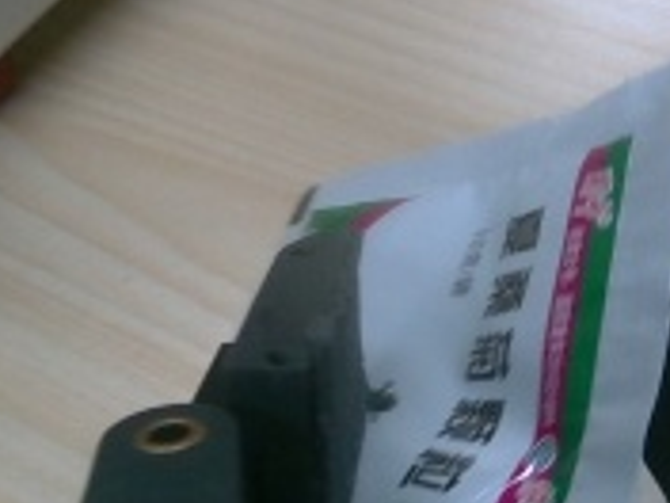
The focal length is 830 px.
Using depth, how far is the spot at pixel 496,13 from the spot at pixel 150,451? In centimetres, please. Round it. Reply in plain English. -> The 3D distance between the spot at pixel 496,13 and the spot at pixel 150,451 comes to 15 cm.
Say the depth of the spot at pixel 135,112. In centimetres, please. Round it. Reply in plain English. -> The z-distance from the camera to the spot at pixel 135,112 is 18 cm.
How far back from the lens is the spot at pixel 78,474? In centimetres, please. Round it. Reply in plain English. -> Seen from the camera, the spot at pixel 78,474 lies at a depth of 14 cm.
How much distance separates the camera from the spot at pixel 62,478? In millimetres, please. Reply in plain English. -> The spot at pixel 62,478 is at a depth of 136 mm.
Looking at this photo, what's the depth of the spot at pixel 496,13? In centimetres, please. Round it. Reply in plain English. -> The distance between the lens and the spot at pixel 496,13 is 18 cm.
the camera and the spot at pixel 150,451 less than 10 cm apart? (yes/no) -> yes
